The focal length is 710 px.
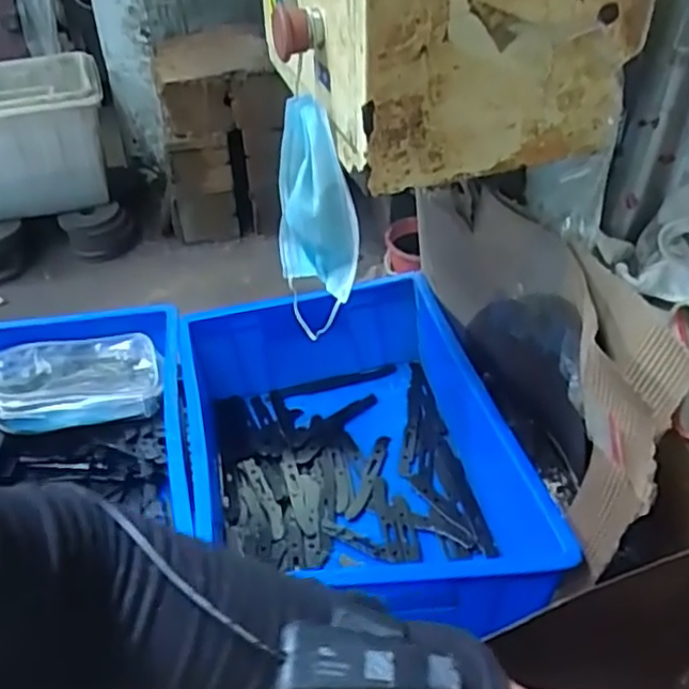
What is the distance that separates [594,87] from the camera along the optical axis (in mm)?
500

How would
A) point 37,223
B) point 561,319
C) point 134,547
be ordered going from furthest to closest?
1. point 37,223
2. point 561,319
3. point 134,547

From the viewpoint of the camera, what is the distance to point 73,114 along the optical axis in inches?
81.30

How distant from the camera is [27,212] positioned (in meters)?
2.118

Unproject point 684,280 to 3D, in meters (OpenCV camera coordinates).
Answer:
(0.251, -0.048, 0.537)

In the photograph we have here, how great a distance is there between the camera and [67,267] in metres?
2.218

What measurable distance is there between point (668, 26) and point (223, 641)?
534mm

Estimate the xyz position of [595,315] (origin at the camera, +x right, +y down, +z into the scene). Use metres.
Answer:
(0.180, -0.021, 0.518)

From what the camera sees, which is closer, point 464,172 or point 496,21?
point 496,21

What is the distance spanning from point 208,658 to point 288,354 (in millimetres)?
604

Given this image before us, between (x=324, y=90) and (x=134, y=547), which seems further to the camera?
(x=324, y=90)

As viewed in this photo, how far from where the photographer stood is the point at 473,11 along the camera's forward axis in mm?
434

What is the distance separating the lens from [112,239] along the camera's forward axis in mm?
2257

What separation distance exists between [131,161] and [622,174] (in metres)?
2.225

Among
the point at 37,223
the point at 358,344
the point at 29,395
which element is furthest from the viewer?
the point at 37,223

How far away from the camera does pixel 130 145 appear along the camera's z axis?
2.559 meters

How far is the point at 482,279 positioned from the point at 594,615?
0.327 metres

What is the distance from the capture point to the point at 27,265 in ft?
7.185

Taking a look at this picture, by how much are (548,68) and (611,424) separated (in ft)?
0.826

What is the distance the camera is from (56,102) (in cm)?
200.0

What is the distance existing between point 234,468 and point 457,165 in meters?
0.454

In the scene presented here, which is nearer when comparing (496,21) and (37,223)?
(496,21)

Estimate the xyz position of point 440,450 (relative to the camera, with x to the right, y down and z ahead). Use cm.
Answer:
(10.9, 12.0, 81.7)
